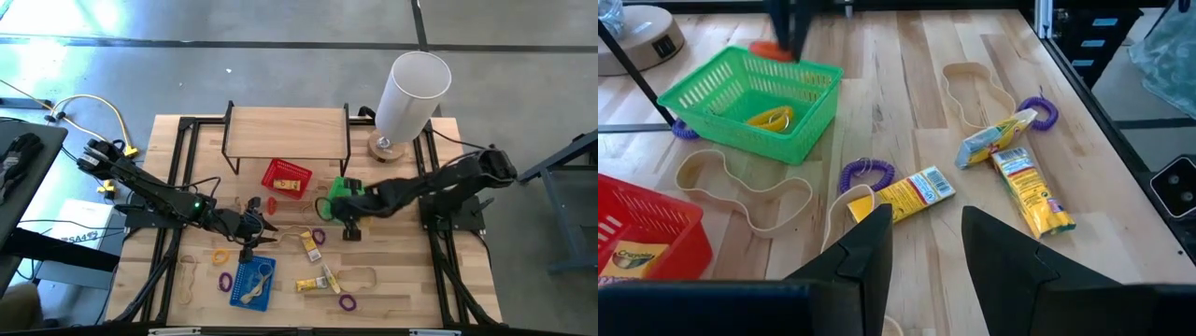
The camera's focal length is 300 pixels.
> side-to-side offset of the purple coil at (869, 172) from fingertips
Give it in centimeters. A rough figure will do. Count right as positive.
-4
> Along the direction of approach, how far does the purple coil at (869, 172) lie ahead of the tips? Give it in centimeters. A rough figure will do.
19
